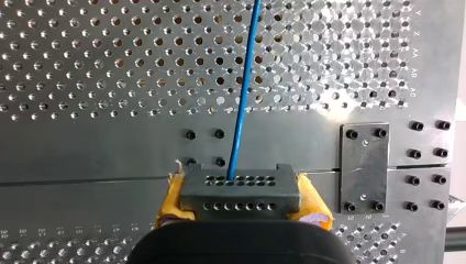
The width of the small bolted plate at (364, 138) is 4.8 centimeters.
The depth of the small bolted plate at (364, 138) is 35.1 centimeters.
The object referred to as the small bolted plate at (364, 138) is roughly 9.8 centimeters long.
